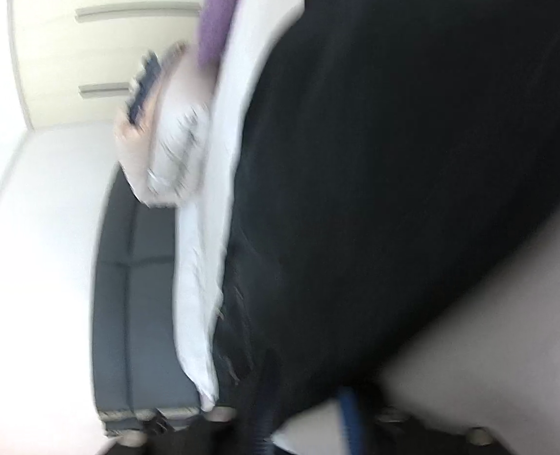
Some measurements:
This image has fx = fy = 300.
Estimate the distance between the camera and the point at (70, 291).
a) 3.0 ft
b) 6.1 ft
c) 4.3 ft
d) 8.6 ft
b
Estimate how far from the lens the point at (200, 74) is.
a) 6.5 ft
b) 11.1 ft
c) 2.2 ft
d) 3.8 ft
d
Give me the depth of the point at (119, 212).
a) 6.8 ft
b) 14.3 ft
a
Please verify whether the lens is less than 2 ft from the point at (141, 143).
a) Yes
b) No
b
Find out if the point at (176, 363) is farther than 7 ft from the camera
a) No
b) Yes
a
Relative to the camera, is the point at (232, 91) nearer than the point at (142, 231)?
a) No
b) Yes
b
